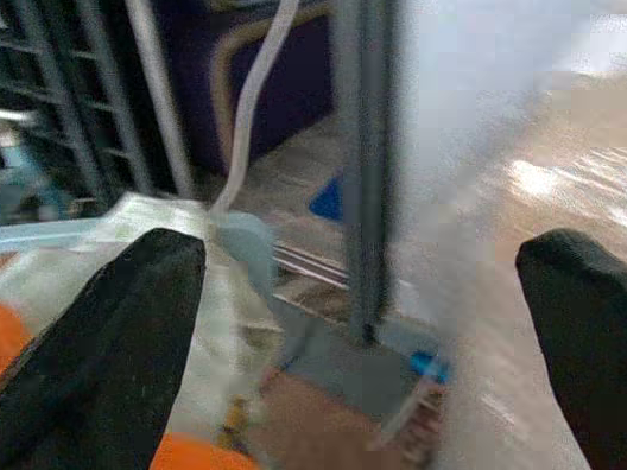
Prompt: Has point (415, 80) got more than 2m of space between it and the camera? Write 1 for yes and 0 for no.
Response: 0

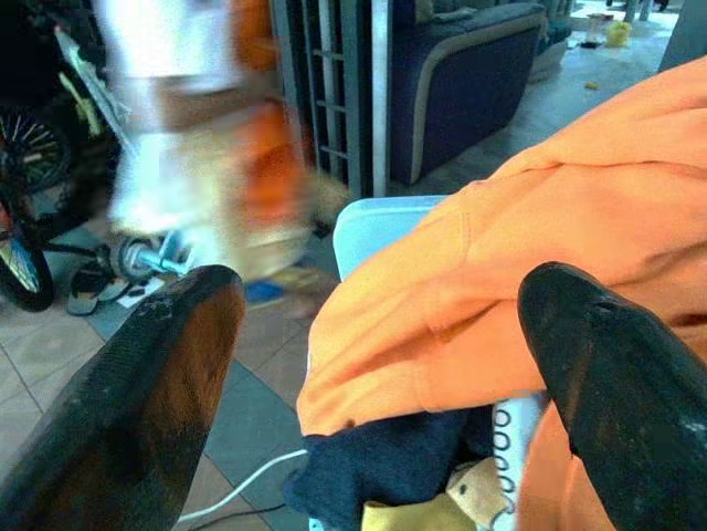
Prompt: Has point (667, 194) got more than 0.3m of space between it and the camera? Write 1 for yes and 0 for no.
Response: 0

